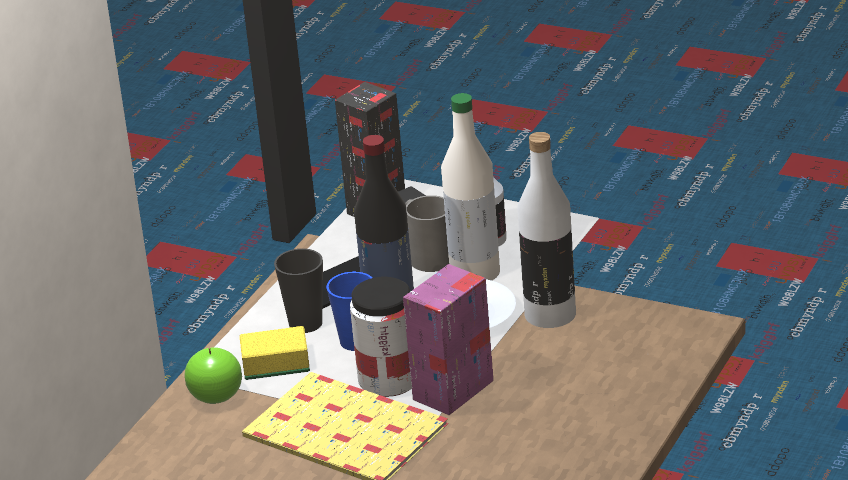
**Question:** Give the depth of the point at x=409, y=223 relative to the camera. (Unit: centimetres) Number only.
**Answer:** 414

**Question:** For this photo, is the point at x=339, y=194 or the book at pixel x=345, y=428 closer to the camera?
**Answer:** book at pixel x=345, y=428

**Question:** What's the straight distance from the point at x=666, y=306 over to the box at pixel x=363, y=121? (Unit: centimetres) Number only.
**Answer:** 55

**Question:** Would the point at x=694, y=276 be farther from the viewpoint than the cup at pixel x=301, y=287? Reply YES or NO.
**Answer:** YES

**Question:** From this vantage point, how far off is the point at x=488, y=234? (Unit: centimetres) Number only.
**Answer:** 409

**Question:** I'm trying to tell which is farther from the camera, the point at x=249, y=73 or the point at x=666, y=306.
**Answer:** point at x=249, y=73

**Question:** Tell me the distance from the viewpoint to the bottle at pixel x=546, y=242. (Unit: centimetres) Number only.
**Answer:** 394

**Question:** i need the depth for the box at pixel x=363, y=121
(Unit: centimetres) Number only.
**Answer:** 419

